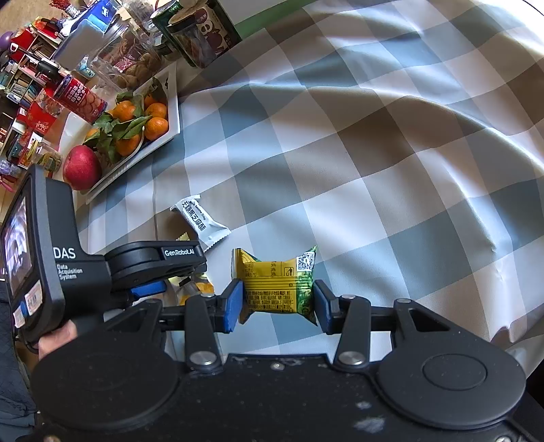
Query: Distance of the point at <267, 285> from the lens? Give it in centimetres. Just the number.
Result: 13
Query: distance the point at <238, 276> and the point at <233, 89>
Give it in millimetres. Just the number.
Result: 278
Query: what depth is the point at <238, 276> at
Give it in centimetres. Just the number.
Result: 14
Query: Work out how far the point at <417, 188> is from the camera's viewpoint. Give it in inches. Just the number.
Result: 8
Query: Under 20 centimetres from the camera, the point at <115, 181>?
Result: No.
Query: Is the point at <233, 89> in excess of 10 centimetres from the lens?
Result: Yes.
